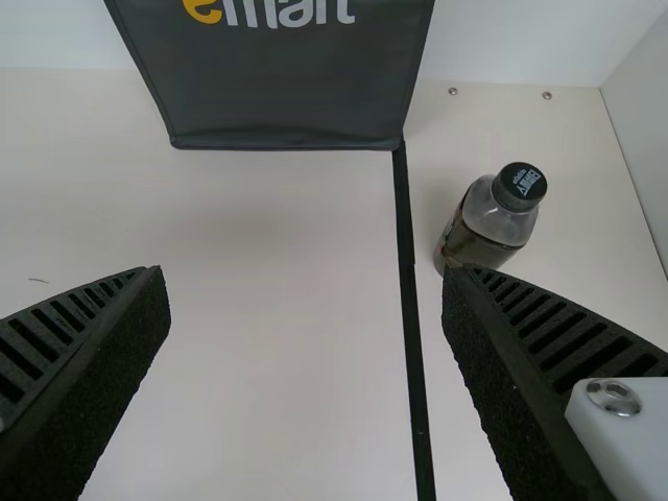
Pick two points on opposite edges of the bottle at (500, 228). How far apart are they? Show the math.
True span ≈ 6.5 cm
Edge pixels: (459, 204), (525, 243)
Span in pixels = sqrt((525 - 459)^2 + (243 - 204)^2) = 77 px
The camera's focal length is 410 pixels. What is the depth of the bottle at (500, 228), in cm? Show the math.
Distance from the camera = focal length * true span / span in pixels = 410 * 6.5 / 77 = 34.6 cm
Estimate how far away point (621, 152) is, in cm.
55.6
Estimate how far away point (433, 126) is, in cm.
55.8
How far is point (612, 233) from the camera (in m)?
0.500
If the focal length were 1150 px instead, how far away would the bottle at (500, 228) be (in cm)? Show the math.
Distance from the camera = focal length * true span / span in pixels = 1150 * 6.5 / 77 = 97.1 cm
